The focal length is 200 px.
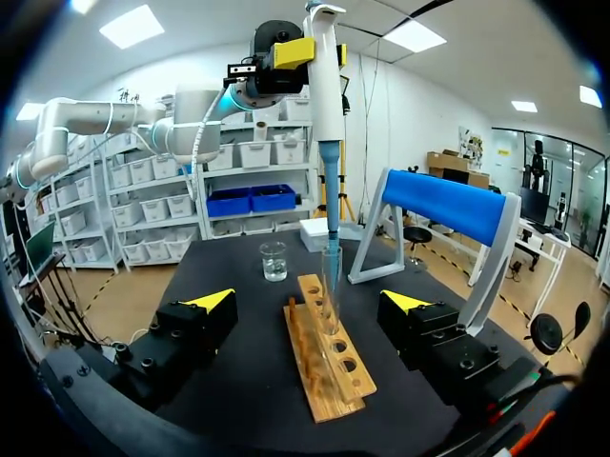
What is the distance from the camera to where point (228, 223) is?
2.089 meters

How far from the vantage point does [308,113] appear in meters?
1.722

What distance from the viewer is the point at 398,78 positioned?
2314mm

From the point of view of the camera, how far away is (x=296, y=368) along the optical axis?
25.2 cm

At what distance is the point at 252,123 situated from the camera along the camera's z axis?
1583 millimetres

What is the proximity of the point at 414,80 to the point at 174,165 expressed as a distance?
3.610 metres

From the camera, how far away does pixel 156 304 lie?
1260 mm

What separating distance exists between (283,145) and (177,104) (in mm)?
1544

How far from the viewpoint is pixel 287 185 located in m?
2.281

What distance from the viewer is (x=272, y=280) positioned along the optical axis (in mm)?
481

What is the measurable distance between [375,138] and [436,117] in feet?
5.012

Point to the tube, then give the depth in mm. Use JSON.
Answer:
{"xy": [329, 285], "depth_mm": 202}

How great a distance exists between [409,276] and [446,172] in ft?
6.261

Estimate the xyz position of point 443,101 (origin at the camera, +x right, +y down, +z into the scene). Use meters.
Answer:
(2.536, -2.297, 2.637)

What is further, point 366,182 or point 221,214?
point 366,182

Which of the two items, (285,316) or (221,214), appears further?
(221,214)

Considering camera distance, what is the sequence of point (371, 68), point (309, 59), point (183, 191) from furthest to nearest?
point (371, 68), point (183, 191), point (309, 59)

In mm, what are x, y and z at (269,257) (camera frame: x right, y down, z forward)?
(-93, 80, 455)
